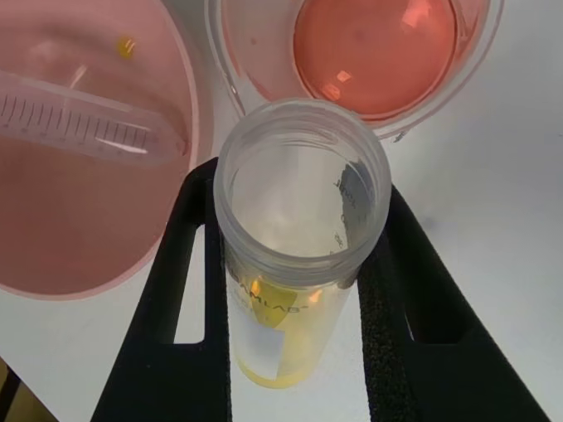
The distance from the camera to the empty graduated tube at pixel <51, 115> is 24 cm.
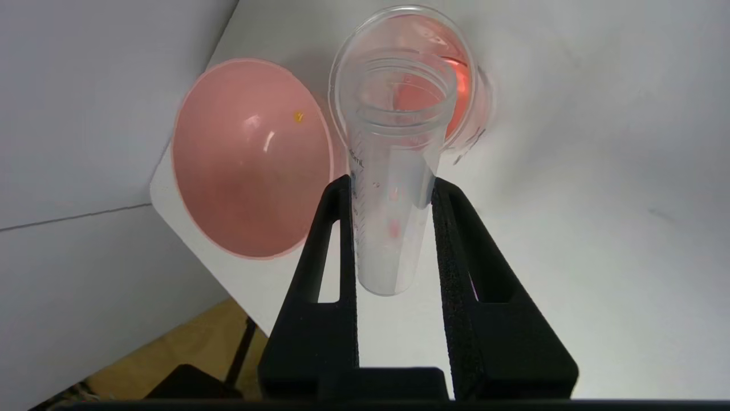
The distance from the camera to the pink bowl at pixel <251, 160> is 34 cm.
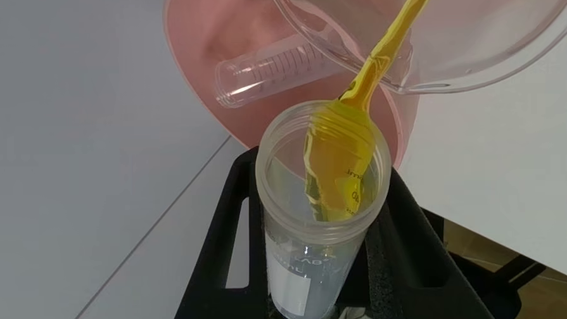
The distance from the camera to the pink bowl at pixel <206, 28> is 25 cm.
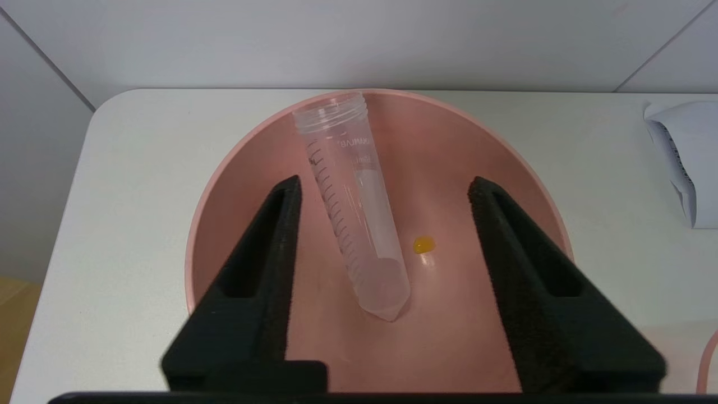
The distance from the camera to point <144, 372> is 18 cm.
